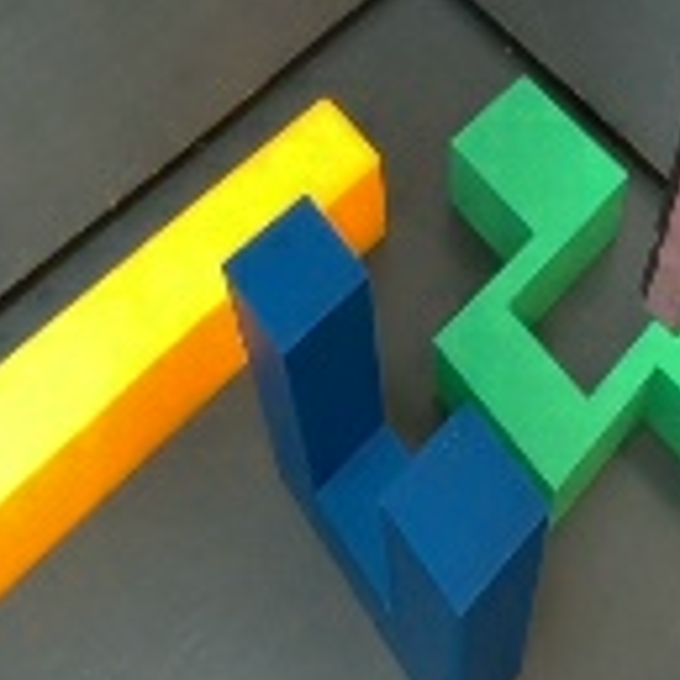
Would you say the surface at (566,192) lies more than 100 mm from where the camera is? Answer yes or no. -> yes
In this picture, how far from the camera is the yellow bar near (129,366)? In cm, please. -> About 30.1 cm from the camera.
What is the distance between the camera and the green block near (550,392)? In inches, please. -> That's 11.3 in.
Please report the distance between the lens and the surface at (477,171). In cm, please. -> Approximately 33.3 cm.
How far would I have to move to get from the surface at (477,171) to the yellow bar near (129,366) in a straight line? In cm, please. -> Straight line: 14.5 cm.
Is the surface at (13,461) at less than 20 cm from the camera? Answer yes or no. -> no
